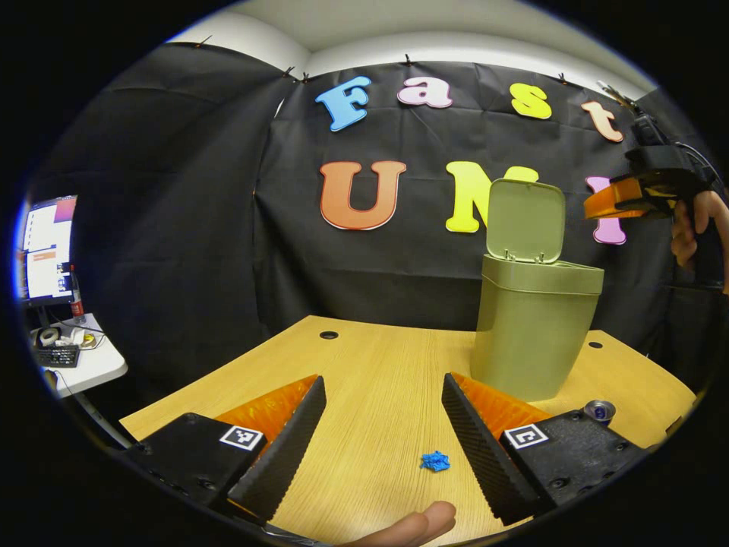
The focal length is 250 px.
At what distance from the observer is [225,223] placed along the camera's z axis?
0.704m

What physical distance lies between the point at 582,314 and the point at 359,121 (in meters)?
0.972

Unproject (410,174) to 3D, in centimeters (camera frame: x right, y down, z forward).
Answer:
(15.1, -39.0, 76.4)

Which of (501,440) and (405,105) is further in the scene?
(405,105)

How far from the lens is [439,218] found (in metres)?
0.750

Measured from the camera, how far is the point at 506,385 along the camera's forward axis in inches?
11.89

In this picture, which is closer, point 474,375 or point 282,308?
point 474,375

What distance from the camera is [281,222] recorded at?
810 mm

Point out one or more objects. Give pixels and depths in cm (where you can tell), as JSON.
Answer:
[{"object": "lit monitor", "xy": [47, 251]}, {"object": "white side desk", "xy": [86, 358]}, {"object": "wooden table", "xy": [376, 381], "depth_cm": 42.3}]

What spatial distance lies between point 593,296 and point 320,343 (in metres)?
0.592

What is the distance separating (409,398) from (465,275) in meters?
0.512

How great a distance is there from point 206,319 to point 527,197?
956mm

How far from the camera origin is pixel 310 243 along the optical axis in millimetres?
821

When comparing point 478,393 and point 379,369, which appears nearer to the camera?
point 478,393

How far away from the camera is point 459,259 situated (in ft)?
2.427

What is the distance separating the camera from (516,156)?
0.643 metres

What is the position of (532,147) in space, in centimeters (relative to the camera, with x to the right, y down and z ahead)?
(59.2, -53.4, 61.0)

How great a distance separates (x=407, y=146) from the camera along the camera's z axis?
2.488 ft
